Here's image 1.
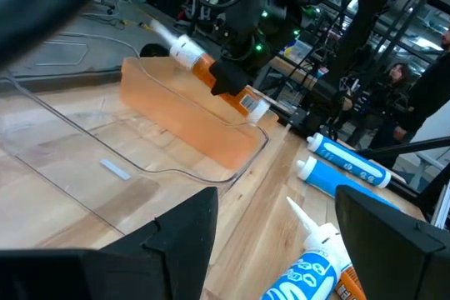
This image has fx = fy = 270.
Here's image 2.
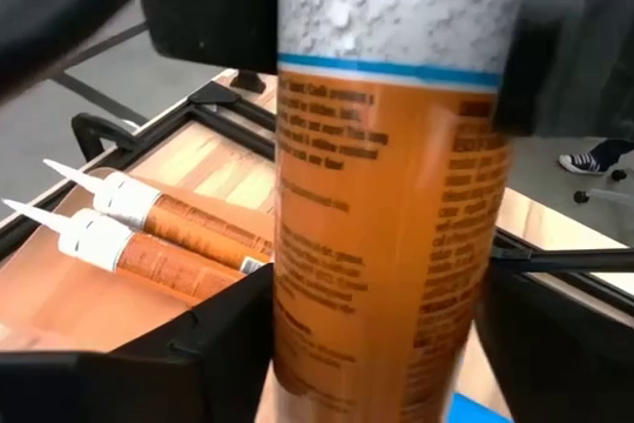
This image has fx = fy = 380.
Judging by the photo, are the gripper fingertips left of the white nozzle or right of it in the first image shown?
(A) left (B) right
(A) left
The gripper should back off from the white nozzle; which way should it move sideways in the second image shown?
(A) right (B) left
(A) right
